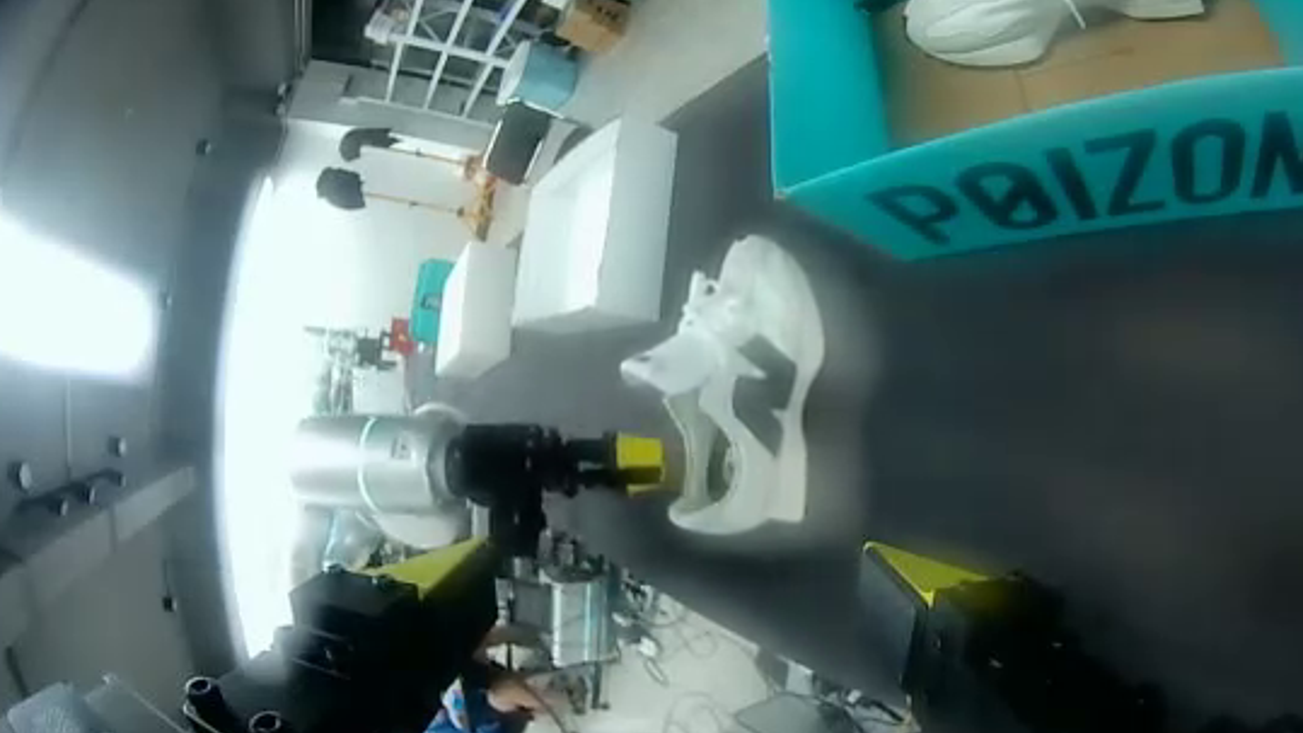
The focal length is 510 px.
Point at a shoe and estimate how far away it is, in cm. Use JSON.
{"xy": [738, 366], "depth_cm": 44.9}
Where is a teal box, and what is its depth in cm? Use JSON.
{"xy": [1062, 180], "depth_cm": 21.4}
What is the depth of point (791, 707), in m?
1.102
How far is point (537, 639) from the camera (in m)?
2.115
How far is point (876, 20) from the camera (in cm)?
41.3
